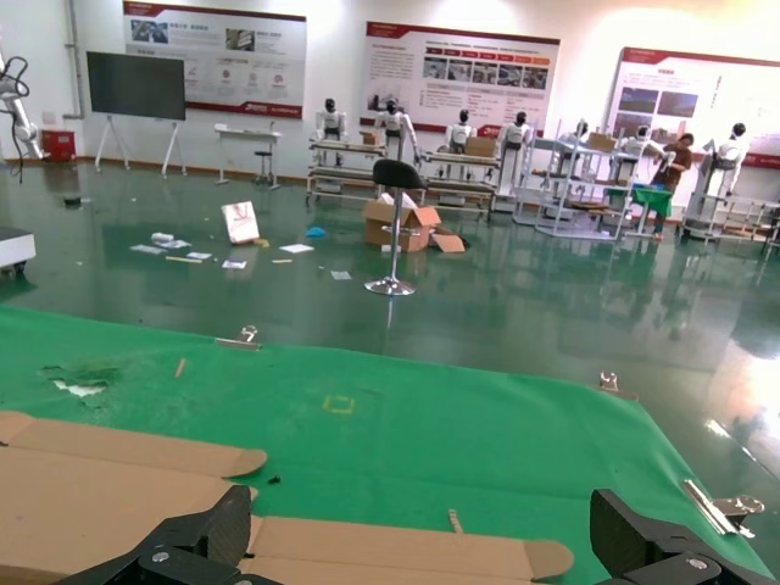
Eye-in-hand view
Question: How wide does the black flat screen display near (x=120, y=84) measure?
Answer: 73 cm.

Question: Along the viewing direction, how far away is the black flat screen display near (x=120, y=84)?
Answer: 602 cm.

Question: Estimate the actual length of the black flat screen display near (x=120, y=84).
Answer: 120 cm.

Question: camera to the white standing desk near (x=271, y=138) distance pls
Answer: 611 cm.

